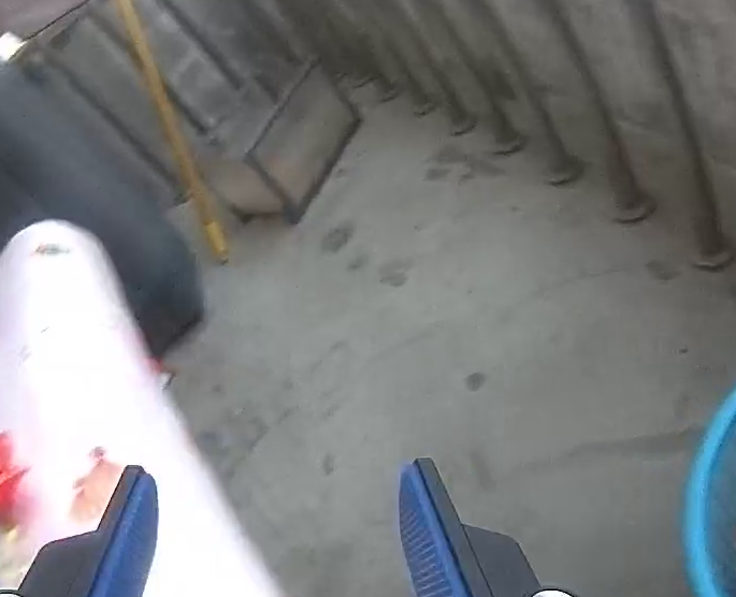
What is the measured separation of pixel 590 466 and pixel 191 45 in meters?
1.40

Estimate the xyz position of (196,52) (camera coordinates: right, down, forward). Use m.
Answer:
(-0.426, -0.640, 1.592)

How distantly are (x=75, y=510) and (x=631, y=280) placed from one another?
723 millimetres

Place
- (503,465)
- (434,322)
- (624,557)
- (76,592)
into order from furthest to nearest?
(434,322) → (503,465) → (624,557) → (76,592)

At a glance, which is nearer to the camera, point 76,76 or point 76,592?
point 76,592

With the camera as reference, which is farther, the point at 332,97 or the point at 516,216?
the point at 332,97

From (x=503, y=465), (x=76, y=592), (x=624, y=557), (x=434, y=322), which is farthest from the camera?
(x=434, y=322)

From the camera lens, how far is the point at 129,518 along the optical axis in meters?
0.10

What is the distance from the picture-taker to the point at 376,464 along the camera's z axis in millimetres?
820

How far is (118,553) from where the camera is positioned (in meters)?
0.09

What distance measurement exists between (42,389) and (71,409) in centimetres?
4.8

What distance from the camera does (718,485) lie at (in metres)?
0.43

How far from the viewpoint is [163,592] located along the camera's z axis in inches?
9.74

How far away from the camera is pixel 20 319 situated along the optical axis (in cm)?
50.5

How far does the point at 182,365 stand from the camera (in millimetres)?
1171

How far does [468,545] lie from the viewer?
0.09m

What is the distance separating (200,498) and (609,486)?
0.48 metres

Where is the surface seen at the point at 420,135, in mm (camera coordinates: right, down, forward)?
(112, -330, 1328)

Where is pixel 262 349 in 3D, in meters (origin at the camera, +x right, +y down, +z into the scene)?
(-0.174, 0.084, 1.093)

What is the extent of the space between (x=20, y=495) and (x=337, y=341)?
711 mm

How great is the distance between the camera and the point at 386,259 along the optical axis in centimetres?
109.8

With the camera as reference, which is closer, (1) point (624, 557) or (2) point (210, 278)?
(1) point (624, 557)

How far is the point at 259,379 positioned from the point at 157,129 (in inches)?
34.09
